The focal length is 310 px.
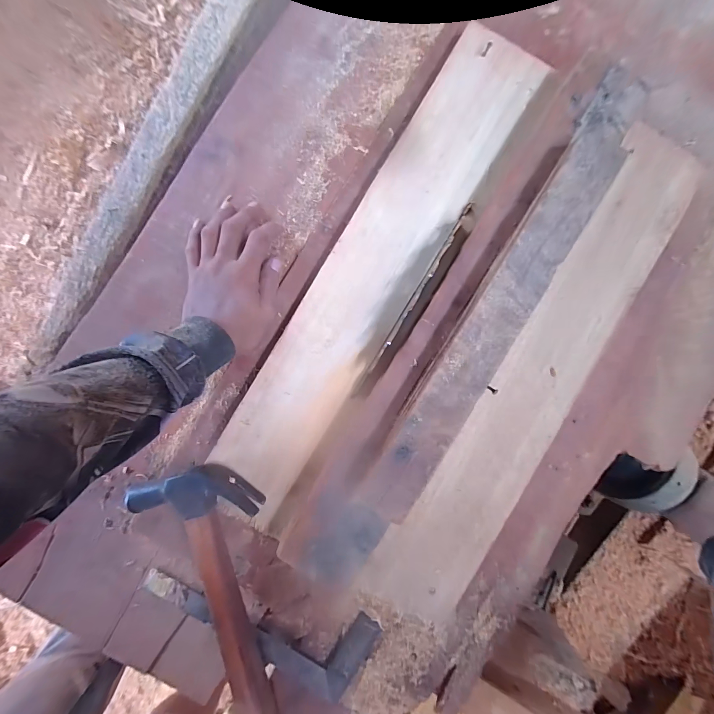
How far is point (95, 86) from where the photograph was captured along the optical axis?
0.872 meters

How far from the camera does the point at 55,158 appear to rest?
0.866 m

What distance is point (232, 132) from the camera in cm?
34.7

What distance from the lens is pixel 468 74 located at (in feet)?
1.079

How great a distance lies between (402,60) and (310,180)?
0.175 meters

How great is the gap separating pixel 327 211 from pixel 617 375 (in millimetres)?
376

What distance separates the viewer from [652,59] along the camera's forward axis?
35.4 centimetres

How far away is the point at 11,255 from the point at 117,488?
3.390 feet

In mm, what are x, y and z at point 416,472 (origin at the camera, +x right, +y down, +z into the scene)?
(51, 99, 262)

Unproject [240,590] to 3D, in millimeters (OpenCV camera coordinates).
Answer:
(-127, 253, 332)

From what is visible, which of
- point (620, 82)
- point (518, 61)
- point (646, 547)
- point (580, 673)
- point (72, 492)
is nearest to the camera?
point (72, 492)

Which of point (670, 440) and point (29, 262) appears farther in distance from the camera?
point (29, 262)

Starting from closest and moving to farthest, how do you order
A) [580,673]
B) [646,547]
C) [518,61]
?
[518,61], [580,673], [646,547]

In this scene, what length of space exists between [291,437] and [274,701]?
0.965ft

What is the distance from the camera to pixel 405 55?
35.1 centimetres

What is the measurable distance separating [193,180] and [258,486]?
1.136 feet

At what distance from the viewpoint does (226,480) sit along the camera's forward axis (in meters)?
0.297

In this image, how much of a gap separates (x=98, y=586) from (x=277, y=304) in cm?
37.9

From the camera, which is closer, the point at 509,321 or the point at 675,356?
the point at 509,321

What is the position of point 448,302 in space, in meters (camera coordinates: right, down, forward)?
(0.089, -0.053, 0.296)

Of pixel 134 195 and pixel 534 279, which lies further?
pixel 134 195

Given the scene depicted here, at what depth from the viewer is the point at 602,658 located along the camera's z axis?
562 millimetres

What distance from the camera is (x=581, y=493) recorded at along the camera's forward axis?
34.8cm
